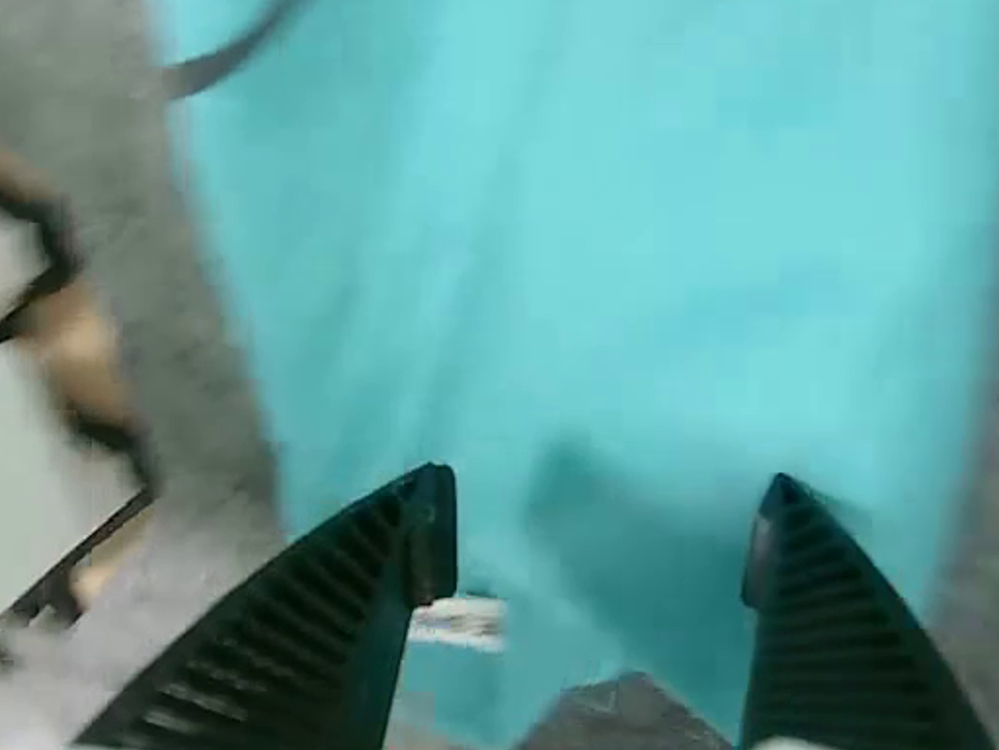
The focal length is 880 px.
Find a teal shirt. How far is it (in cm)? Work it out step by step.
Position in the image: (615, 231)
Endpoints: (231, 314), (992, 314)
Apparent size = 992 − 231 = 761 px
Real size ≈ 13.3 cm
Distance from the camera = focal length × real size / apparent size = 880 × 13.3 / 761 = 15.4 cm
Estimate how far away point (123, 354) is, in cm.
18.6
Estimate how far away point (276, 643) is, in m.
0.09
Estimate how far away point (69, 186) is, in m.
0.17
